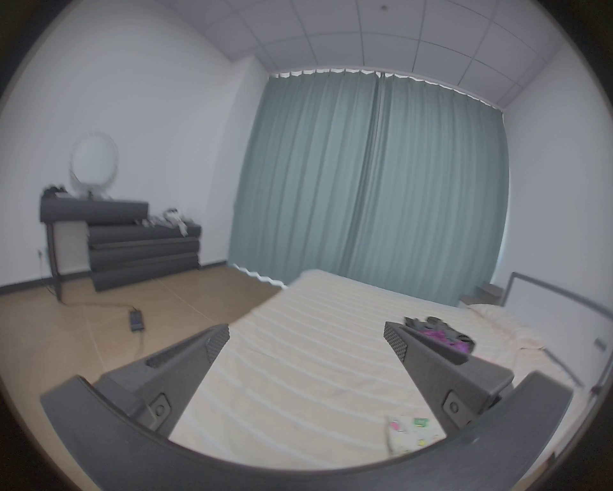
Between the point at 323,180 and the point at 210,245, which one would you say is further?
the point at 210,245

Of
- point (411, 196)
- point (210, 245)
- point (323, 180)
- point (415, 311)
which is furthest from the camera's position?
point (210, 245)

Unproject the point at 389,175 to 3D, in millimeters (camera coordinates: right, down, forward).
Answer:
(837, -698, 1474)

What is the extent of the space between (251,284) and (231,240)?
70.8 centimetres

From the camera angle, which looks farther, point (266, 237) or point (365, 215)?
point (266, 237)

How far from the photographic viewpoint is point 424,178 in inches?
53.74

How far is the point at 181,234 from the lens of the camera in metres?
1.493

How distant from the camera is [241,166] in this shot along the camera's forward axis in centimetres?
199.5

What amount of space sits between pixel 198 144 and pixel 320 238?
6.231 feet

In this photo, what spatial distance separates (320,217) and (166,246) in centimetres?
162.3

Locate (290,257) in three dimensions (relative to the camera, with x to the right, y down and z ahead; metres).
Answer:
(-0.176, 0.140, 1.941)

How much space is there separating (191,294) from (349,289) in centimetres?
138.2

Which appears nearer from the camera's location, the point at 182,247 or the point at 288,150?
the point at 182,247

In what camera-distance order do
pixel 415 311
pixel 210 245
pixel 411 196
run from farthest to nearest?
pixel 210 245
pixel 411 196
pixel 415 311

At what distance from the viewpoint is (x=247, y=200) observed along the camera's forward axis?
2.036m

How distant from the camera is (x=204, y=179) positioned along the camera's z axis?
167.4 cm

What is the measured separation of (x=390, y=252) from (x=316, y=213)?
87.0 cm

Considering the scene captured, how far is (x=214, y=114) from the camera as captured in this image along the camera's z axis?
154.8cm

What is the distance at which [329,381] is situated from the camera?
396 mm

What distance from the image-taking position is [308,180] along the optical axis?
176.5cm

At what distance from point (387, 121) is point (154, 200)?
104.33 inches

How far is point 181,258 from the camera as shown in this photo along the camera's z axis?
1.561 m

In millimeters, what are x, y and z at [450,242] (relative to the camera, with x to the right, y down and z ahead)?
(1478, -32, 1348)
